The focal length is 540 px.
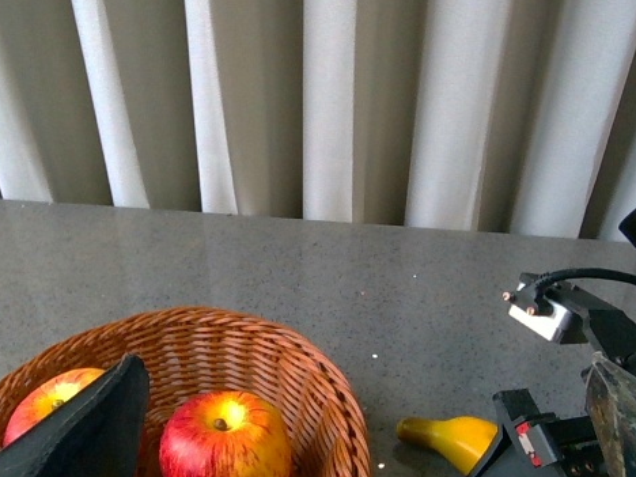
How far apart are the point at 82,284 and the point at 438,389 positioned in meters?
0.379

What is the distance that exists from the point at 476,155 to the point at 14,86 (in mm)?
548

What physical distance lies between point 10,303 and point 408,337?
397mm

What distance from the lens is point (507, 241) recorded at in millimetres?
661

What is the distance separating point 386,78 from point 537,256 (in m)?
0.268

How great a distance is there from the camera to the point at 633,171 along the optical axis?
63.7cm

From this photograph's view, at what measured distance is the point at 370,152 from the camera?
0.657 meters

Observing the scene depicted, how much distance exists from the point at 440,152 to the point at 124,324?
1.344 ft

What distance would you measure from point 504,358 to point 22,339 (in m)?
0.437

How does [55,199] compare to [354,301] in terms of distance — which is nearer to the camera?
[354,301]

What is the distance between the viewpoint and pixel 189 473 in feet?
0.909

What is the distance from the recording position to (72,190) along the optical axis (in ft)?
2.454

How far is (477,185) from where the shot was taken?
65.6cm

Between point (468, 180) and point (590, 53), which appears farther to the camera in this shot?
point (468, 180)

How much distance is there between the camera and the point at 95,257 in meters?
0.617

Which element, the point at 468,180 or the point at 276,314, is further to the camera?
the point at 468,180

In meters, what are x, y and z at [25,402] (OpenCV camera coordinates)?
(-0.176, 0.099, 0.318)

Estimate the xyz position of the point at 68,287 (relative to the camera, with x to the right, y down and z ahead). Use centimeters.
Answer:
(-26.2, 5.2, 56.4)

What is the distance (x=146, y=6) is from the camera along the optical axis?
593 mm

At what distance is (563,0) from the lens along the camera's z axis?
22.28 inches

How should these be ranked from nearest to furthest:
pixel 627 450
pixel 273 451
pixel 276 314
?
1. pixel 627 450
2. pixel 273 451
3. pixel 276 314

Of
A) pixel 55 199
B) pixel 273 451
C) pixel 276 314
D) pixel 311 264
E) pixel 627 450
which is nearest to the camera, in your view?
pixel 627 450

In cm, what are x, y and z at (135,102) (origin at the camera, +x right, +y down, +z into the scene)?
(-21.3, -15.8, 63.3)
